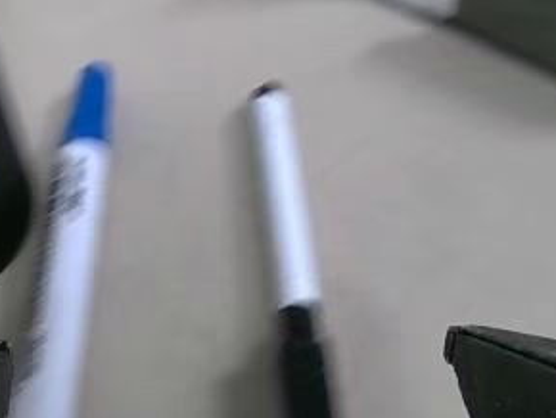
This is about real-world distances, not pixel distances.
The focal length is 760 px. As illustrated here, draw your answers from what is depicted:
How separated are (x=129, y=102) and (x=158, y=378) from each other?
0.076 m

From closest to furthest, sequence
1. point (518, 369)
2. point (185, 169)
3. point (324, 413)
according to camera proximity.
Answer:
point (518, 369) < point (324, 413) < point (185, 169)

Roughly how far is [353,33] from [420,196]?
5.4 cm

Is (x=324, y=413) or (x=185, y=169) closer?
(x=324, y=413)

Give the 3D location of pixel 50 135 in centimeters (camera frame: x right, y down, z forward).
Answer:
(-5.7, -1.9, 18.8)

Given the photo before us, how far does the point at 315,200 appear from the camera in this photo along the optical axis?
17.7 centimetres

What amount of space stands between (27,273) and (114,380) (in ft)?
0.115

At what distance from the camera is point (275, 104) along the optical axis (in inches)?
7.23

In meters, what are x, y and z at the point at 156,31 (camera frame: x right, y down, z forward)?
(-0.033, -0.048, 0.207)

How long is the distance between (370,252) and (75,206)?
2.57 inches

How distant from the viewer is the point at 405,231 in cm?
17.3

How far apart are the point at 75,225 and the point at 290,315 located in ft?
0.165

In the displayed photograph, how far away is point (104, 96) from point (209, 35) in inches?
1.54

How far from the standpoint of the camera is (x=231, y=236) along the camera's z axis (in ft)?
0.562

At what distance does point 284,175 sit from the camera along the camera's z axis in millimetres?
173

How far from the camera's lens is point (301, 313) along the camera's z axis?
5.97 inches

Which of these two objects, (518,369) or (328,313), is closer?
(518,369)

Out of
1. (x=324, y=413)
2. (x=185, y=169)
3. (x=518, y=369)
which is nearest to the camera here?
(x=518, y=369)

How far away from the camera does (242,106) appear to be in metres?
0.193

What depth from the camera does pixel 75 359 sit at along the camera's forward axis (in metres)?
0.149

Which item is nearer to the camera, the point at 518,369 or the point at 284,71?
the point at 518,369

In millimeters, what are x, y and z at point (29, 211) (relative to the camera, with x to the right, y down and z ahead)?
(-58, 0, 173)

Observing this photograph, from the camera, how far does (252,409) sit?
148 mm
